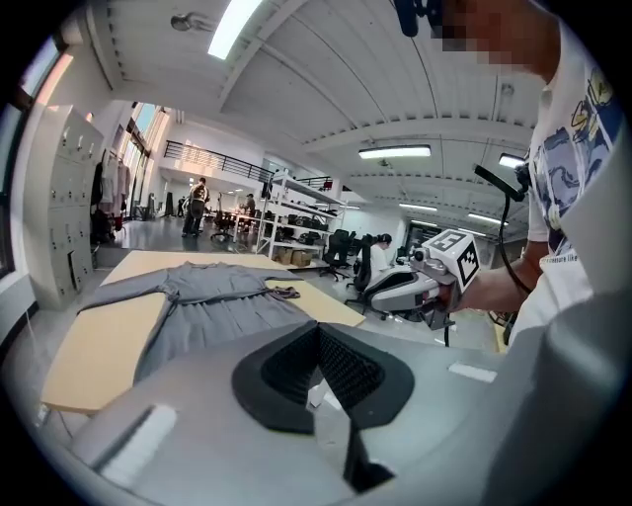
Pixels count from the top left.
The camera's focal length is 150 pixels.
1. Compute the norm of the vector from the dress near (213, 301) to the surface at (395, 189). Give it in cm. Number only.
522.3
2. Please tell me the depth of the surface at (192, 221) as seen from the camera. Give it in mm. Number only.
3166
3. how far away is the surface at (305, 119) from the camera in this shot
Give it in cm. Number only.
206.2
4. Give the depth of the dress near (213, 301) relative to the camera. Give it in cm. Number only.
46.6
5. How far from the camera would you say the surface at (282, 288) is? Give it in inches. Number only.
28.5
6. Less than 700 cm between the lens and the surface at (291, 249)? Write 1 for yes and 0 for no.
1
